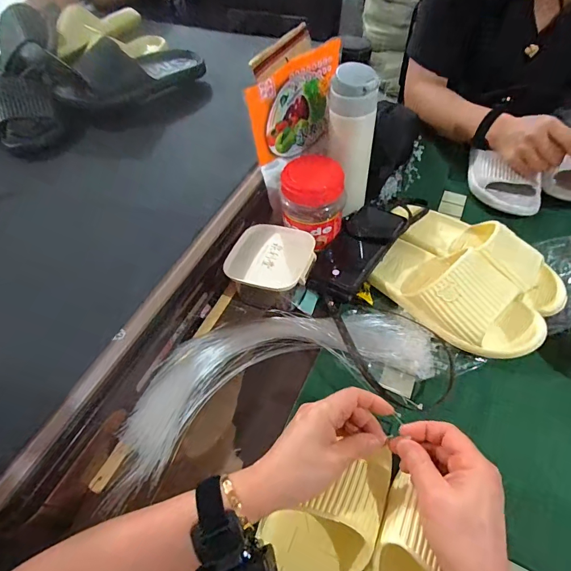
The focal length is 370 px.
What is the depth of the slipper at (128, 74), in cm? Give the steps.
Edge pixels: (53, 89), (204, 60)
Physical size across the line of sight ~ 28.1 cm
Size in pixels = sqrt((204 - 53)**2 + (89 - 60)**2) = 154 px
Distance from the camera = focal length * physical size / size in pixels = 370 * 28.1 / 154 = 67.5 cm
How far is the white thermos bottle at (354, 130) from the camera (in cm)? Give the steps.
Edge pixels: (360, 63), (344, 217)
Physical size across the line of sight ~ 22.4 cm
Size in pixels = sqrt((360 - 344)**2 + (217 - 63)**2) = 155 px
Distance from the camera = focal length * physical size / size in pixels = 370 * 22.4 / 155 = 53.5 cm
